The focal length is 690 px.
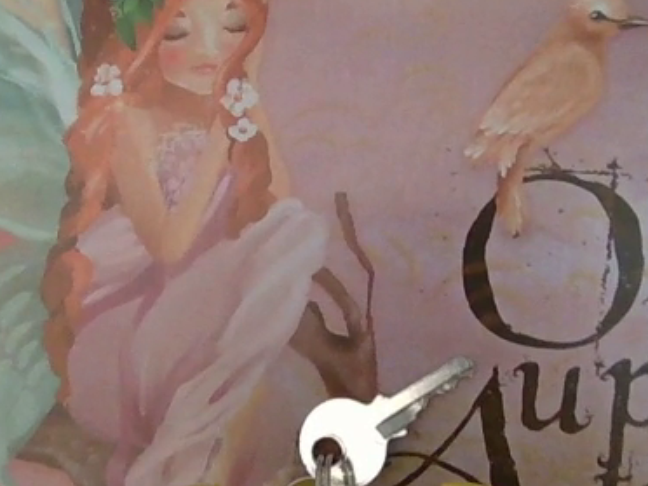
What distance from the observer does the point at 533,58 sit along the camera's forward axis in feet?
0.34

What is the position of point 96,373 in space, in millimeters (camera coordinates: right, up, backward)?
(-39, -22, -115)

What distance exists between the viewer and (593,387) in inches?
4.00

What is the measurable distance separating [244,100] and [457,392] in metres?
0.06

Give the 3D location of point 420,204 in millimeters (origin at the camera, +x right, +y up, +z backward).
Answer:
(15, 6, -106)

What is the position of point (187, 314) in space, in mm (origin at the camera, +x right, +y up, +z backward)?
(-23, -12, -112)

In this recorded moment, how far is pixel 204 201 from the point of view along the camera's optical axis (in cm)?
11.2

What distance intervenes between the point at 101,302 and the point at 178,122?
3.3 cm

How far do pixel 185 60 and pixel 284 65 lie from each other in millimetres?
17

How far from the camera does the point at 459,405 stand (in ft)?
0.34

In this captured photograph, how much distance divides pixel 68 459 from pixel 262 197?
0.06 metres

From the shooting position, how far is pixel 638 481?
0.10 meters

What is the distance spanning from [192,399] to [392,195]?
4.7 centimetres

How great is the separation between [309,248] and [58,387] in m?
0.05

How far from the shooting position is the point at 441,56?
106 millimetres

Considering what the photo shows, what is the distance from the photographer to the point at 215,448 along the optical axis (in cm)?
11.2

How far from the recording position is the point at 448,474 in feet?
0.35

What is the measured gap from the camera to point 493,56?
0.10 meters
